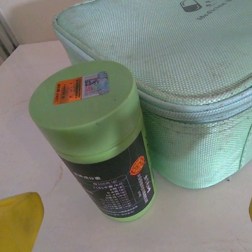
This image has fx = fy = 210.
Aiming the end effector at the green-lidded bottle at column 91, row 142 requires, in the camera image, a move up.
Laterally, the case at column 194, row 78 lies away from the gripper tips by 0.026 meters to the right.
Depth-wise, along the approach, the green-lidded bottle at column 91, row 142 lies in front of the fingers by 0.008 meters.
Centering the tool tip on the green-lidded bottle at column 91, row 142 calls for a sideways translation of 0.023 meters to the left.
Depth-wise, along the approach, the case at column 194, row 78 lies in front of the fingers by 0.041 meters.
